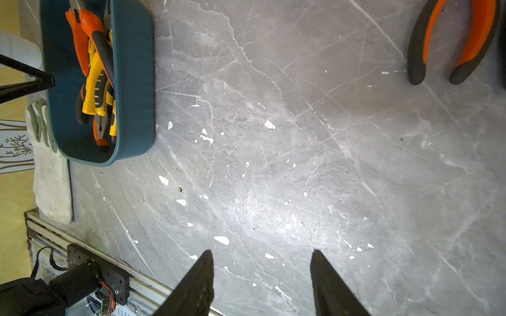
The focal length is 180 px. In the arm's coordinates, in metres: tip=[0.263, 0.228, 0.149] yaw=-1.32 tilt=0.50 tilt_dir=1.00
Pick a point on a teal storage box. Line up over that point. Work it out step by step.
Teal storage box: pixel (130, 19)
Spot straight below the gripper: (298, 189)
Gap right in the picture ≈ -0.217 m
Gap up in the picture ≈ 0.206 m
Picture right, in the arm's axes = (cos(yaw), sin(yaw)) = (cos(-1.32), sin(-1.32)) = (0.248, -0.969)
Picture up, in the arm's axes = (-sin(yaw), cos(yaw)) = (0.969, 0.248)
Move = gap right × picture right + gap up × picture up = -0.217 × (0.248, -0.969) + 0.206 × (0.969, 0.248) = (0.146, 0.261) m
Target = tip + move = (0.263, 0.228) + (0.146, 0.261) = (0.409, 0.489) m
Length of the move = √(0.146² + 0.261²) = 0.299 m
Lined up already (within 0.02 m)? 0.299 ≥ 0.02, so no
